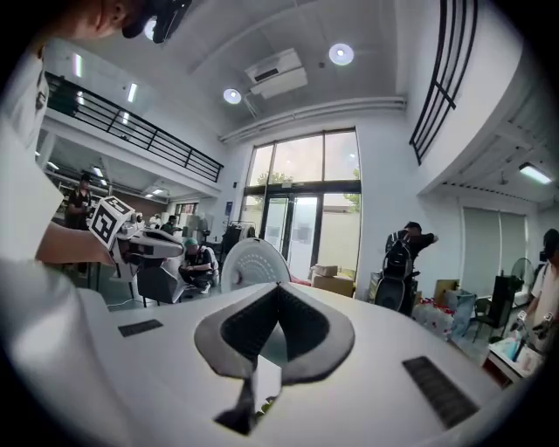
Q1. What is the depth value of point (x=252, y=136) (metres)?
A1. approximately 4.075 m

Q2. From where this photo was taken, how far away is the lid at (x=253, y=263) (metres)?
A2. approximately 0.375 m

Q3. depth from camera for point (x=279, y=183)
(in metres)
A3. approximately 3.747 m

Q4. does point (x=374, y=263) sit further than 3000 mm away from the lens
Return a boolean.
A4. false

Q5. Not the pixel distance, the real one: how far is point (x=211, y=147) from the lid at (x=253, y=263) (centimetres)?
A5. approximately 471.3 cm

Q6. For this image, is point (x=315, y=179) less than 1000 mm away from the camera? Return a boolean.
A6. false

